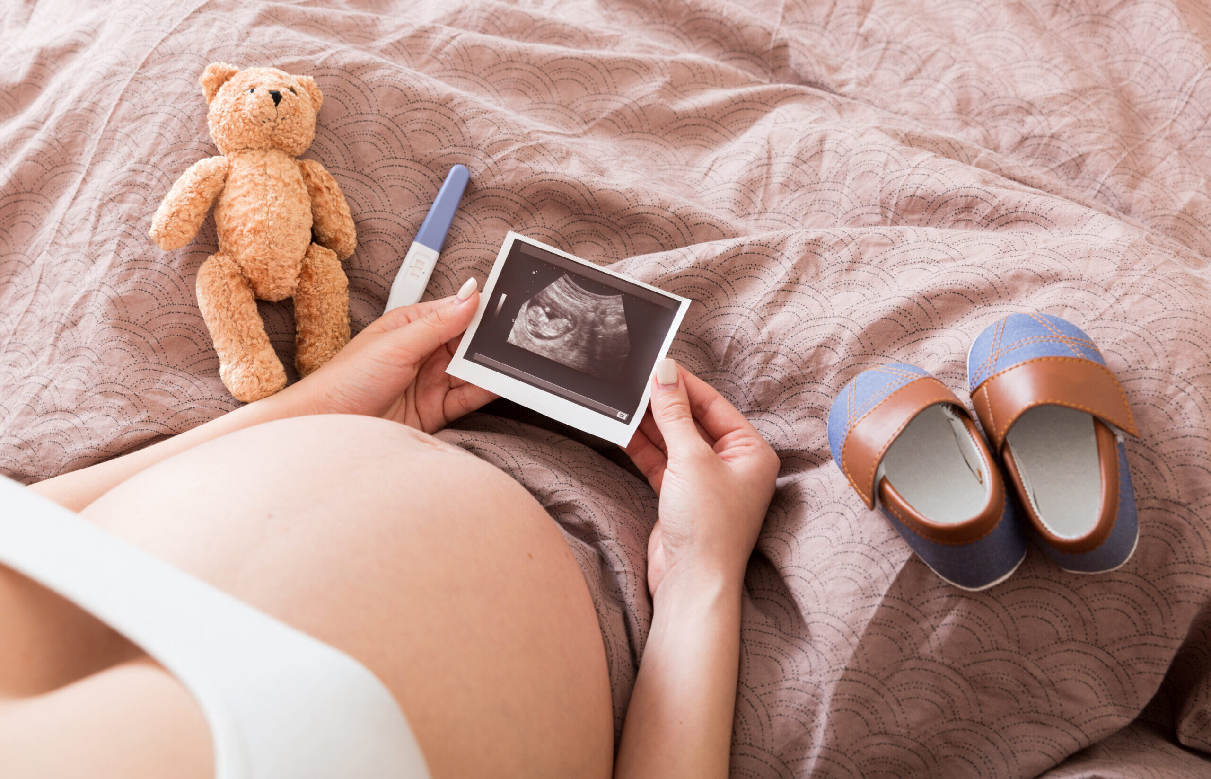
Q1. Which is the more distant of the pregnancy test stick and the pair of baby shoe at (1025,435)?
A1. the pregnancy test stick

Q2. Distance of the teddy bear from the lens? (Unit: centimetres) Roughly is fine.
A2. approximately 43 centimetres

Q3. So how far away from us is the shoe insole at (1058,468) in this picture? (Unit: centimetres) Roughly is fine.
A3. approximately 38 centimetres

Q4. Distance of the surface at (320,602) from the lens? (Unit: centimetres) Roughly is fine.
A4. approximately 29 centimetres

